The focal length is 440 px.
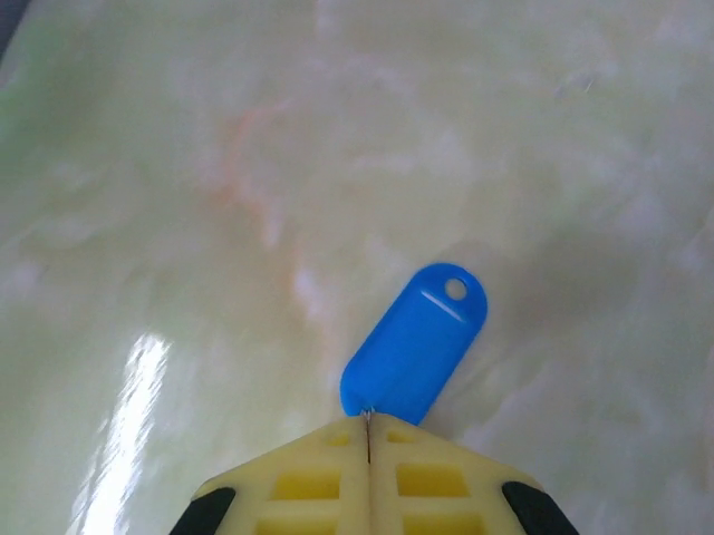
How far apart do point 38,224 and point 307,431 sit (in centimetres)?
8.9

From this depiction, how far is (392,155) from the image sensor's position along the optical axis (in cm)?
12.5

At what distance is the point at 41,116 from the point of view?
0.400ft

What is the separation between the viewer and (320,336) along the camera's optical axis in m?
0.11

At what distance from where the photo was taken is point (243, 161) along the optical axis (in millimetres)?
122

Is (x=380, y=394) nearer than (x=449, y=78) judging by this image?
Yes

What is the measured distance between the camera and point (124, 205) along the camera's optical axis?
0.12 metres

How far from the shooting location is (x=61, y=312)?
10.8 centimetres

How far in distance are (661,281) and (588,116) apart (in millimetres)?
54

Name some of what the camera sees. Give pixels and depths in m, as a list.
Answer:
- blue-headed key [416,341]: 0.106 m

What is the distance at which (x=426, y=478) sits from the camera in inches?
2.83

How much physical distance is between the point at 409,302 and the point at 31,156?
111mm

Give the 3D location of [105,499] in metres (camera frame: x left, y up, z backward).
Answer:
(0.058, -0.053, -0.098)

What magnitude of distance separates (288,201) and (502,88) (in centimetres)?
7.5

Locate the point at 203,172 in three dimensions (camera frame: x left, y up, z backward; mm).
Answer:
(43, 27, -120)

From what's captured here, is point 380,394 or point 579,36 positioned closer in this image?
point 380,394

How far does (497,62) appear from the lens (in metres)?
0.14
